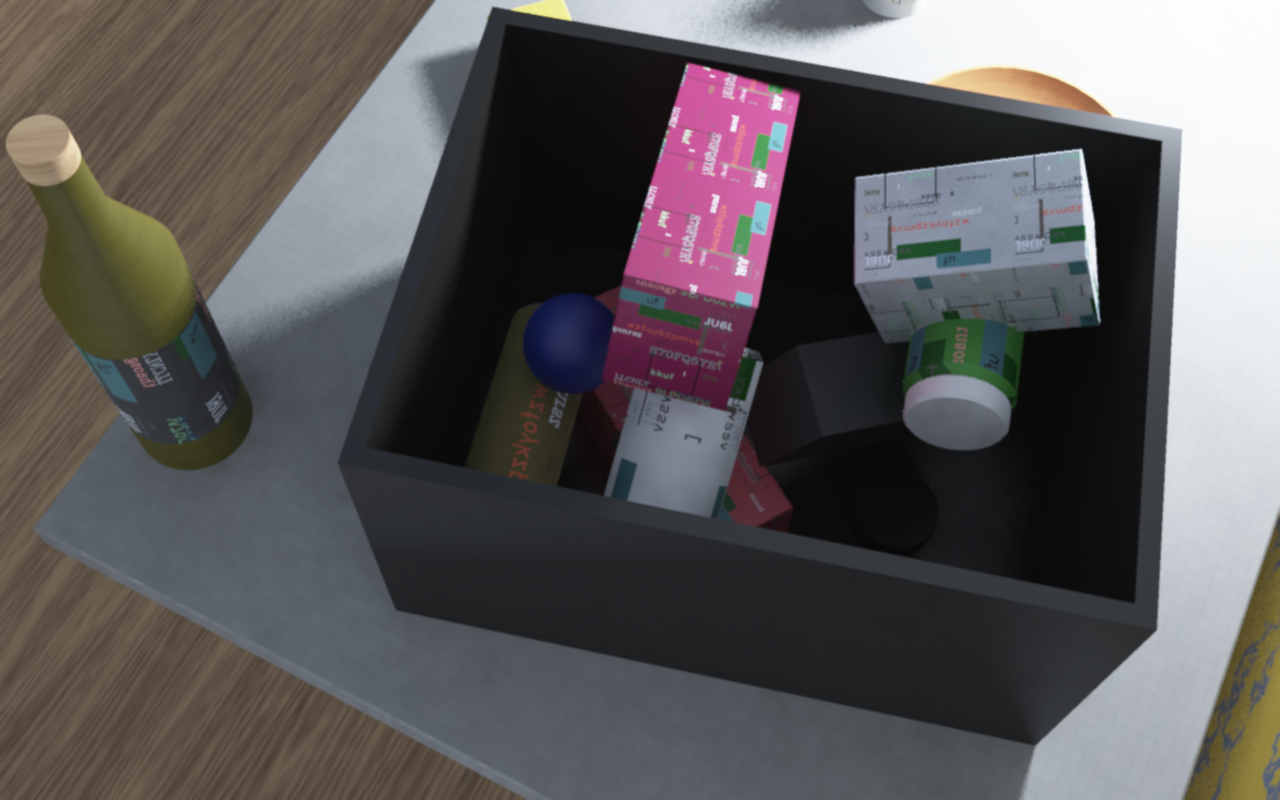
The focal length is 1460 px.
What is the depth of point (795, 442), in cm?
83.8
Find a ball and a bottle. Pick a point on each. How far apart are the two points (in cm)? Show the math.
Ball: pixel (568, 343), depth: about 80.0 cm
Bottle: pixel (131, 307), depth: about 78.6 cm
Offset in the image plane: about 23.5 cm
Depth offset = 80.0 - 78.6 = 1.4 cm
Total distance = sqrt(offset in the image plane^2 + depth offset^2) = sqrt(23.5^2 + 1.4^2) = 23.5 cm
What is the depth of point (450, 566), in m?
0.82
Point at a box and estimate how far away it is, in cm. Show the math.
Position in the image: (703, 239)
Opposite edges: (640, 220), (767, 252)
Size in the image = sqrt((767 - 640)^2 + (252 - 220)^2) = 131 px
True size: about 6.6 cm
Depth = focal length * true size / size in the image = 1460 * 6.6 / 131 = 73.6 cm
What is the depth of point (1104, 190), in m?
0.86
